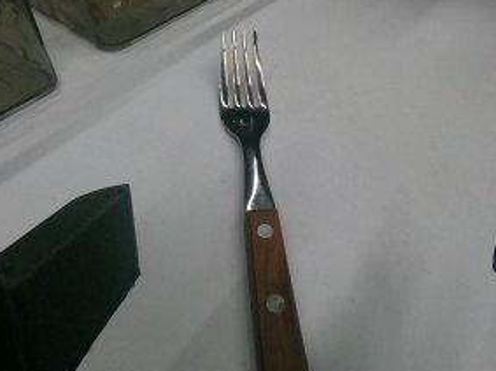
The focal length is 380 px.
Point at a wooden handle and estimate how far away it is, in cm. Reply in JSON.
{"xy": [279, 342], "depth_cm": 11.4}
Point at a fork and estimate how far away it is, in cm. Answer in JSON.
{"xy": [246, 111], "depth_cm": 18.7}
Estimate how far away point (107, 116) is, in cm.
17.8
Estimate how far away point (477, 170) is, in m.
0.183
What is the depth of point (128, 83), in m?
0.194
